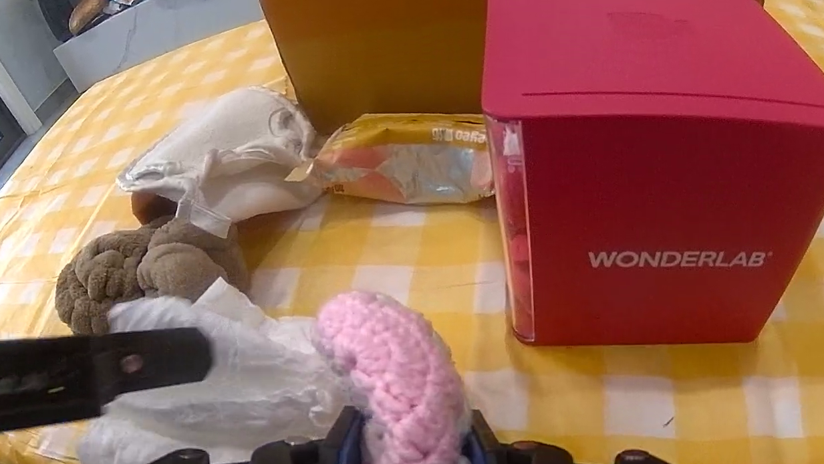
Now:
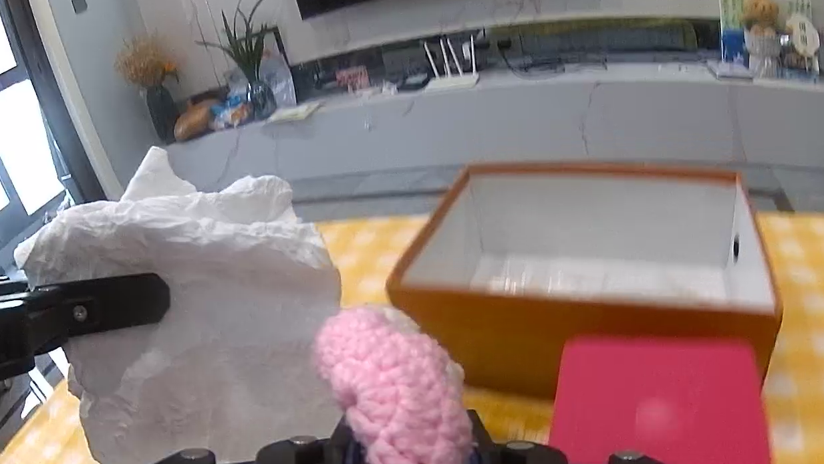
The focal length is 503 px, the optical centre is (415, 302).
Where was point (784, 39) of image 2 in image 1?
out of view
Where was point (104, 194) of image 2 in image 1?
[10, 112]
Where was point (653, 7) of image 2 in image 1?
out of view
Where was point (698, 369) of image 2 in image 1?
out of view
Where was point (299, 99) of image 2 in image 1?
out of view
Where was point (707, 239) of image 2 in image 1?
out of view
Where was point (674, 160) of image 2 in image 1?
out of view
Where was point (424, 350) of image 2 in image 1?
moved
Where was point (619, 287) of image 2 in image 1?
hidden
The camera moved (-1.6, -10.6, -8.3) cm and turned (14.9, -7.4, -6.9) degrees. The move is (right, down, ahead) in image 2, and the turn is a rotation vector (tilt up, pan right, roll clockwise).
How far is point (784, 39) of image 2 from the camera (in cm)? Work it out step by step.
Same point in image 1: out of view, so can't triangulate
Depth ~ 121.6 cm
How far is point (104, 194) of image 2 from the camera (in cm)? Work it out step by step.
Same point in image 1: (10, 112)
Lens distortion: too large to triangulate
Depth ~ 230.6 cm
